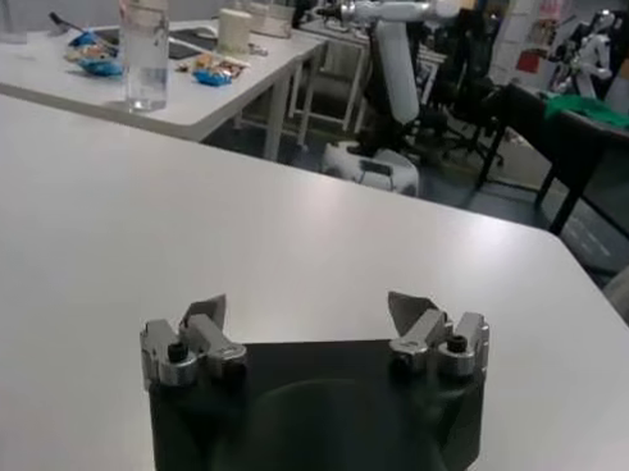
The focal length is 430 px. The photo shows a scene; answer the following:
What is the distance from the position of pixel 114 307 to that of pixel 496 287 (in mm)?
378

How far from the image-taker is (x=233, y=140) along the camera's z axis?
298.8cm

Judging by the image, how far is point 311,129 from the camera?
364.4cm

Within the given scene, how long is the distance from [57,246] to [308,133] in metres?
3.262

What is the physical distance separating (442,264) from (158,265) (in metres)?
0.302

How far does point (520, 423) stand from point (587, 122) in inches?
81.04

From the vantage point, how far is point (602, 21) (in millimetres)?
4675

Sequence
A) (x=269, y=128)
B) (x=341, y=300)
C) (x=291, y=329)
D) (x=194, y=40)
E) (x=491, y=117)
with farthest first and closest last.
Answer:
(x=491, y=117) > (x=269, y=128) > (x=194, y=40) > (x=341, y=300) > (x=291, y=329)

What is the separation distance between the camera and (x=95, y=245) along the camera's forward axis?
0.386 m

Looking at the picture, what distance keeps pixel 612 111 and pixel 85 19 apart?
2.899m

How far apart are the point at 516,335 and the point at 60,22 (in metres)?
1.307

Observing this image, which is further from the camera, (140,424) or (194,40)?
(194,40)

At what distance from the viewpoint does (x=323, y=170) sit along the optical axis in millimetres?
2370

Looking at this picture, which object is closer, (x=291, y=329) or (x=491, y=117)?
(x=291, y=329)

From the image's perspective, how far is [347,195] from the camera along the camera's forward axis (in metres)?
0.593

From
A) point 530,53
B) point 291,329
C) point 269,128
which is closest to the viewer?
point 291,329

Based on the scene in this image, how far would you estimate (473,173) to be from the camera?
346.0cm

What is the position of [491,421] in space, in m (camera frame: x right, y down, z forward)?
(0.127, 0.134, 0.301)

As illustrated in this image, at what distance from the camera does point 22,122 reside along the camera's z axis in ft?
1.926

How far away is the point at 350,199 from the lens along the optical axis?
58.2 centimetres

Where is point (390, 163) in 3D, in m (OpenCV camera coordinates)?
(0.422, -0.403, 2.371)

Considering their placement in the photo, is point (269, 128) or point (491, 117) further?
point (491, 117)

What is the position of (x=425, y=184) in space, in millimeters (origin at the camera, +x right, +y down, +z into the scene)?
(806, -365, 3065)
